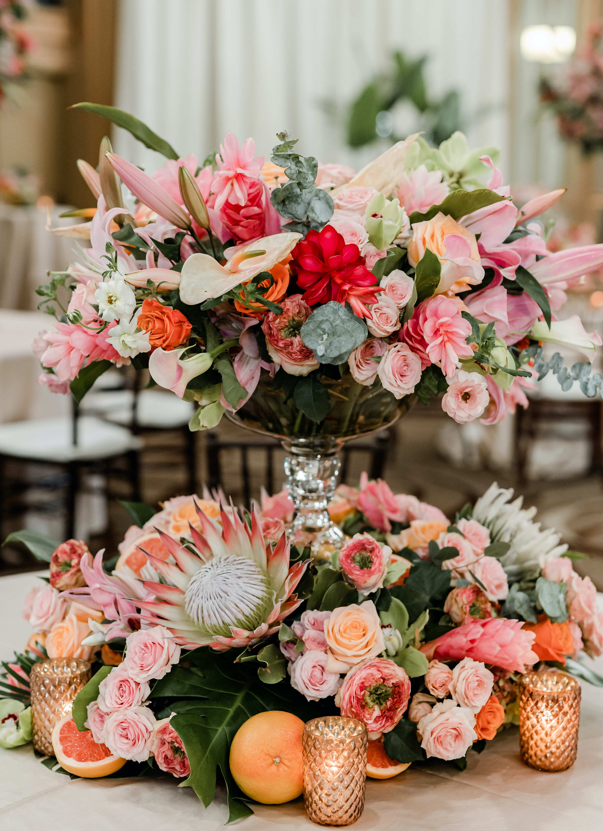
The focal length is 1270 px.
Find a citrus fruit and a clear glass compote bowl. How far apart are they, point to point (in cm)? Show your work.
Citrus fruit: pixel (268, 757), depth: about 131.4 cm
Clear glass compote bowl: pixel (318, 445), depth: about 161.7 cm
Difference across the image: about 32.0 cm
Depth difference = 161.7 - 131.4 = 30.3 cm
Distance = sqrt(difference across the image^2 + depth difference^2) = sqrt(32.0^2 + 30.3^2) = 44.1 cm
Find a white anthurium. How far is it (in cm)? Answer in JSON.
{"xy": [234, 270], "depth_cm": 134.3}
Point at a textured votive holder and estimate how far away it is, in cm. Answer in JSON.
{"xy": [335, 769], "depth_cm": 129.2}
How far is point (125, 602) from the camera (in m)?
1.41
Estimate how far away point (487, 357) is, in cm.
136.1
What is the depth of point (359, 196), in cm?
144.8
